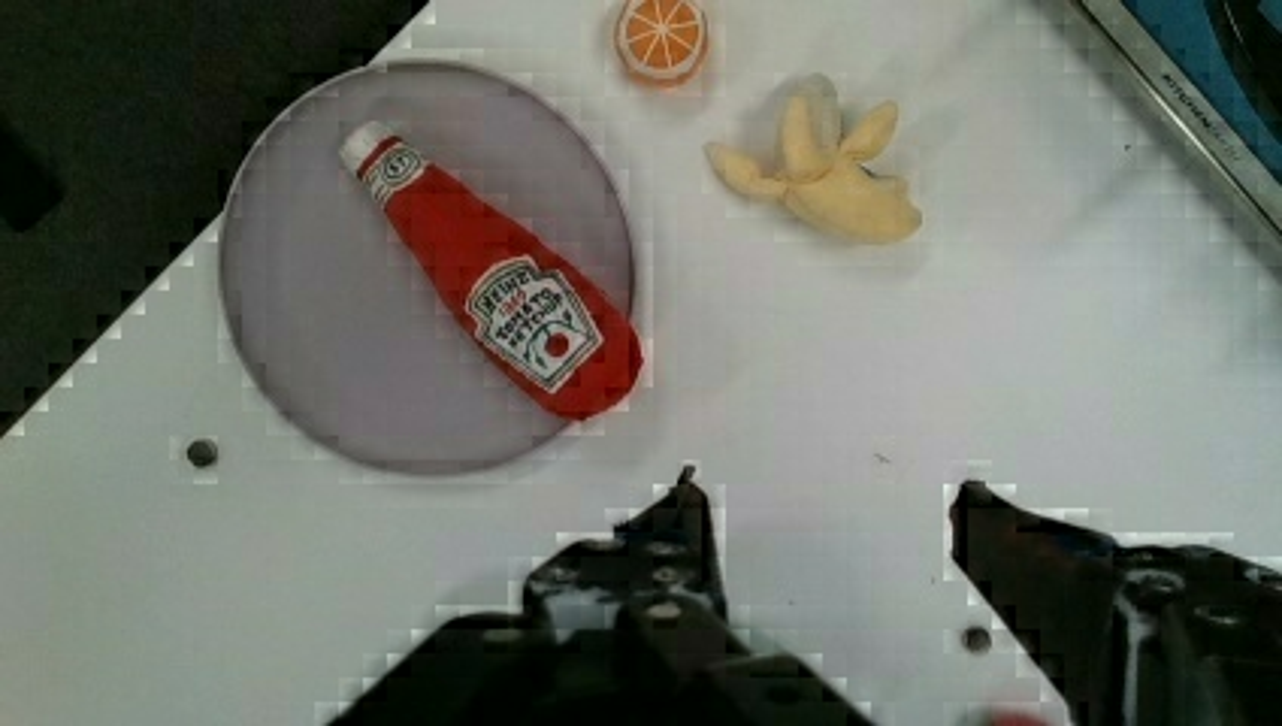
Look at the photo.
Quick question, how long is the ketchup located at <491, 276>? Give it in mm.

About 222 mm.

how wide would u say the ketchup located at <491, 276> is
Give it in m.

roughly 0.058 m

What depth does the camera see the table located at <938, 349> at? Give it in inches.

Maybe 22.9 in.

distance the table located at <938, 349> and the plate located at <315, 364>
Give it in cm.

approx 37.9 cm

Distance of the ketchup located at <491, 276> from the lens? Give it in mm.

Approximately 501 mm.

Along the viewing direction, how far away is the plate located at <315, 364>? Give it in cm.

Approximately 55.4 cm.

